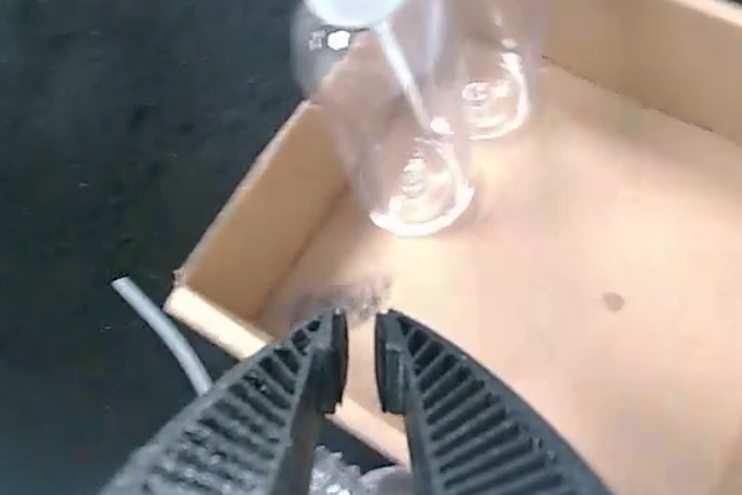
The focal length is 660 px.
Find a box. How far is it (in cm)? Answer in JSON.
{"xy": [660, 271], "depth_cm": 21.0}
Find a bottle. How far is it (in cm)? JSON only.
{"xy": [393, 103], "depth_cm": 16.3}
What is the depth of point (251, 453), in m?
0.09
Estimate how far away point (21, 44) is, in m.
0.28
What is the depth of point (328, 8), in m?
0.14
